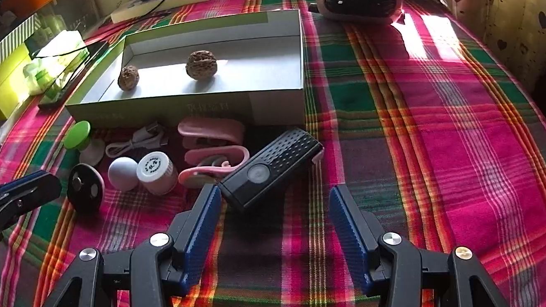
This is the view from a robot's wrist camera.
(1) Turning the camera which way, right or left, would fail to move the white capped small jar toward the centre of the frame?
Solution: right
(2) If the black ribbed remote-like bar slides left in the image, does the sideways gap between it and the white capped small jar get smaller?
Solution: yes
